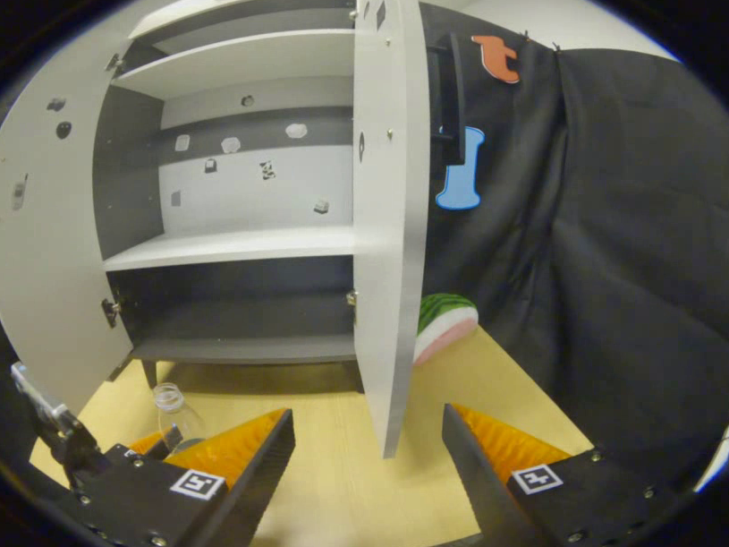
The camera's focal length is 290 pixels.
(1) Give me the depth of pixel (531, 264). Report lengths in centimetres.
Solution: ~83.9 centimetres
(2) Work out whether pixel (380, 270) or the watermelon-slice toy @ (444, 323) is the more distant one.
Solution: the watermelon-slice toy @ (444, 323)
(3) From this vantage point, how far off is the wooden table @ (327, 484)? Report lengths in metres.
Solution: ~0.327 metres
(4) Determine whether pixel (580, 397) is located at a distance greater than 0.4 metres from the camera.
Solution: yes
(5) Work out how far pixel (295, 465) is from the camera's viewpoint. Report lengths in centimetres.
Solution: ~36.2 centimetres
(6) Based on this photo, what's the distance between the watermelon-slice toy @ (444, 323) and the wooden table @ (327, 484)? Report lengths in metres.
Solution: ~0.432 metres
